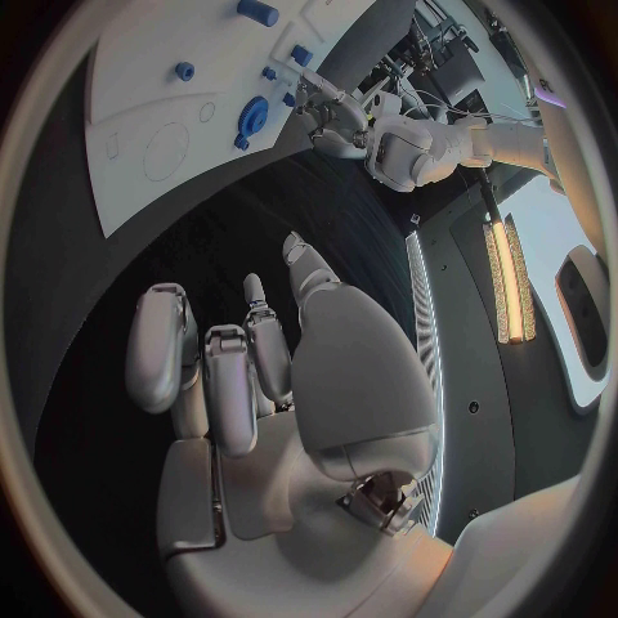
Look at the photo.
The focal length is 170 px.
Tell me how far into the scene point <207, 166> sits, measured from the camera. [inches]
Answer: Around 8.7 inches
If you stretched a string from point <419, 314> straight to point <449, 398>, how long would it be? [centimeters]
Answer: Around 84.0 centimeters
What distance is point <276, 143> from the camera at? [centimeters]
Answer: Around 38.5 centimeters
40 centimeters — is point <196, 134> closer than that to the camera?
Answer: Yep
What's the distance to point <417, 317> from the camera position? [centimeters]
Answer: Around 167.6 centimeters
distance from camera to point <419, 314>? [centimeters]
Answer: Around 167.3 centimeters
